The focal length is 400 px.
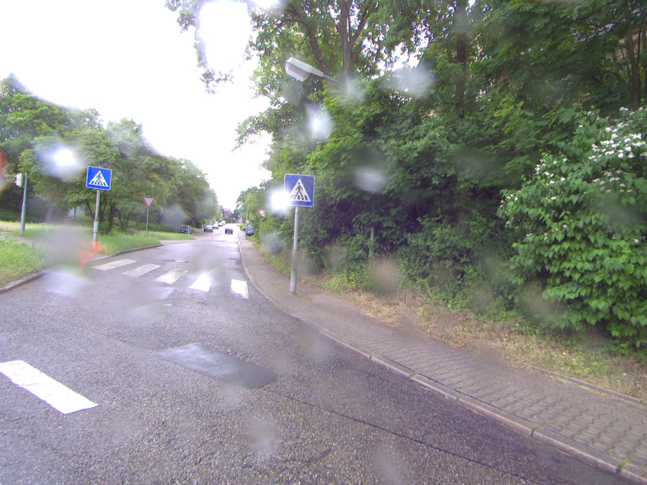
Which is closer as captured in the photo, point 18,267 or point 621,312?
point 621,312

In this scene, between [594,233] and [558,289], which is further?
[558,289]

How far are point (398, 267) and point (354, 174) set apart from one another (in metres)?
2.69

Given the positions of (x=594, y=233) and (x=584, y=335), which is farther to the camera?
(x=584, y=335)

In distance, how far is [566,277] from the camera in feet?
19.3

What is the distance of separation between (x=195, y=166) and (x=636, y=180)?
71.7 metres

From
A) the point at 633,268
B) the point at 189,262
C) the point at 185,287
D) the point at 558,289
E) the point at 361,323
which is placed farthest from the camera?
the point at 189,262

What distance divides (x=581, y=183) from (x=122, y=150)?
19600 millimetres

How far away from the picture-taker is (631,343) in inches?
217

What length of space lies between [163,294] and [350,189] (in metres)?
5.06

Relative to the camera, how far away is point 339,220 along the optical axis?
1229cm

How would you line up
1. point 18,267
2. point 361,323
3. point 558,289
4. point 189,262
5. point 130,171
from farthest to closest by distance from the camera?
1. point 130,171
2. point 189,262
3. point 18,267
4. point 361,323
5. point 558,289

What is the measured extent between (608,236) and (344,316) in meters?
4.92

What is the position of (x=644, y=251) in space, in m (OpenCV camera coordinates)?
(4.24, 0.12, 5.08)

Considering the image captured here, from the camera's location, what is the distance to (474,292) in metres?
8.04

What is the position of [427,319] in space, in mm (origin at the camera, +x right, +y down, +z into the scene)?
(2092, 1484, 7919)

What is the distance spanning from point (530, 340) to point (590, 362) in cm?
106

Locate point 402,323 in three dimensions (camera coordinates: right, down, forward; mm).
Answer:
(1612, 1584, 7969)

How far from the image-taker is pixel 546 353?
231 inches

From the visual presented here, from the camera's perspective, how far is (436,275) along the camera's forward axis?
8.84 m

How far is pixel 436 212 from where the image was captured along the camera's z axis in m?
10.4

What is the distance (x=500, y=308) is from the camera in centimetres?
759

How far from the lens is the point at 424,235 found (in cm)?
929
